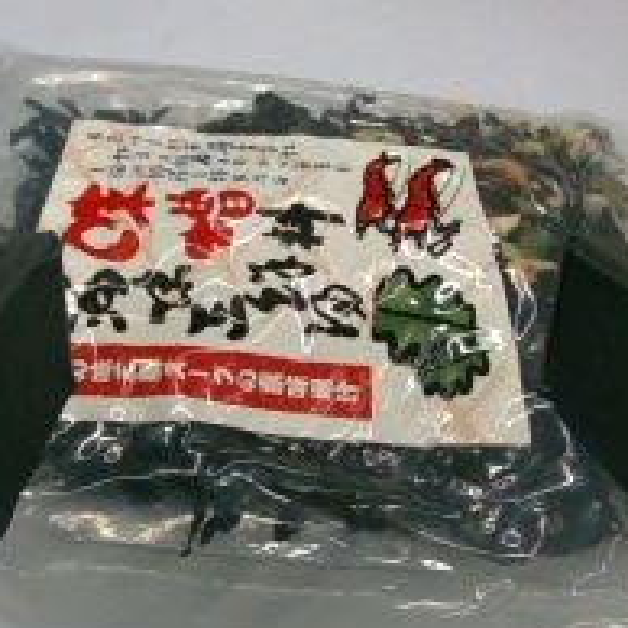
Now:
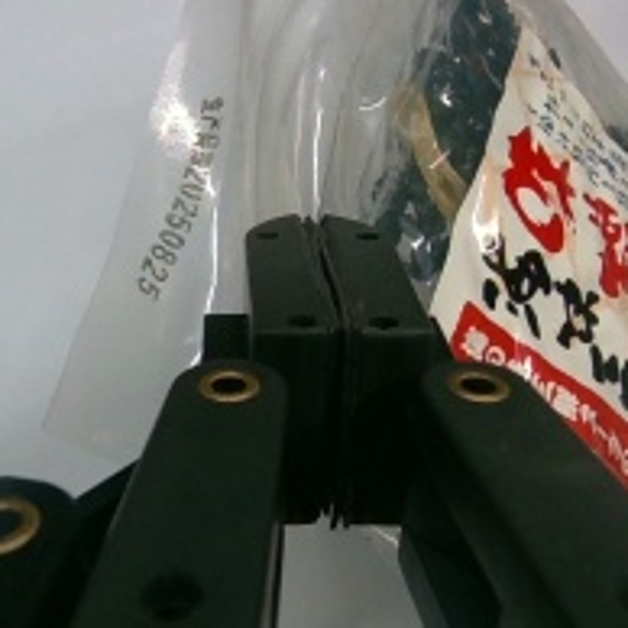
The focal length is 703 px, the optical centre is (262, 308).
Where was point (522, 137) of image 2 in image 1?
moved
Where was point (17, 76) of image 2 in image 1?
out of view
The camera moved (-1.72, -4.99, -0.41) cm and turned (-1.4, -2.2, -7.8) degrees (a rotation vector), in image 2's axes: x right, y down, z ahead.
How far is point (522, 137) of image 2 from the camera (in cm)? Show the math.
In image 1: it moved, so can't triangulate
Estimated depth ≈ 15.1 cm
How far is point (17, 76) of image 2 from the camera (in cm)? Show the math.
In image 1: out of view, so can't triangulate
Estimated depth ≈ 27.6 cm
